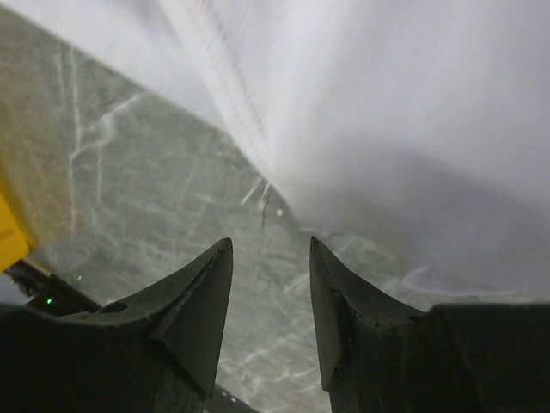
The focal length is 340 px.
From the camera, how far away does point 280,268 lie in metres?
0.198

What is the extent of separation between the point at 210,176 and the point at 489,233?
0.438 ft

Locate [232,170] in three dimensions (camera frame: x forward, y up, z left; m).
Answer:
(0.175, 0.018, 0.025)

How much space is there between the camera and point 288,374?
10.28 inches

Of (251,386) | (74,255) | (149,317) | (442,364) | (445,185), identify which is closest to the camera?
(442,364)

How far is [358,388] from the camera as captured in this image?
0.208 ft

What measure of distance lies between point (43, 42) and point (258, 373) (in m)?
0.281

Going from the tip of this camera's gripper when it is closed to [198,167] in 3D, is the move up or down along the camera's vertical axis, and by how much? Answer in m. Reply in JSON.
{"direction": "up", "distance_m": 0.039}

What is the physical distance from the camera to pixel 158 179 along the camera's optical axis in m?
0.209

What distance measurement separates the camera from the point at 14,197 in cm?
34.4

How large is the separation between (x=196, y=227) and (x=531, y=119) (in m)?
0.179

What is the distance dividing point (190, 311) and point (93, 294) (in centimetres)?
36.4

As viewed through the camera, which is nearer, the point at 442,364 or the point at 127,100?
the point at 442,364

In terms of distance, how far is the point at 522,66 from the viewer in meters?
0.091

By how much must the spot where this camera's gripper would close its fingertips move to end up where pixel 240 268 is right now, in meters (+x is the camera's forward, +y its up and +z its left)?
(0.068, -0.023, 0.021)

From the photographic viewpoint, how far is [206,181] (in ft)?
0.620

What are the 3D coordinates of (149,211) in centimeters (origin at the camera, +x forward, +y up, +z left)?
(23.3, -0.4, 9.1)

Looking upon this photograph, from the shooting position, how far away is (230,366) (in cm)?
30.4

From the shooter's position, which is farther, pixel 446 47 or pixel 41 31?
pixel 41 31

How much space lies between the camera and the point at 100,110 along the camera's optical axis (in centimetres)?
20.1

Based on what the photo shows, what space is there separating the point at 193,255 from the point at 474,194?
18.1cm

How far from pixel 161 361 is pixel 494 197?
10.9 centimetres

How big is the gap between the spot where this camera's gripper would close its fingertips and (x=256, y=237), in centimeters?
4.5

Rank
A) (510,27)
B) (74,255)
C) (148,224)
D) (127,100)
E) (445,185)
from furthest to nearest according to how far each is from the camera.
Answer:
1. (74,255)
2. (148,224)
3. (127,100)
4. (445,185)
5. (510,27)

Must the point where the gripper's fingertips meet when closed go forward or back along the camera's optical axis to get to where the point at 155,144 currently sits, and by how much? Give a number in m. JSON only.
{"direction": "forward", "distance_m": 0.045}

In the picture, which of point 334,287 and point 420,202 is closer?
point 334,287

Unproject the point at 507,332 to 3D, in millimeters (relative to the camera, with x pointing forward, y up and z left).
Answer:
(32, -12, -22)
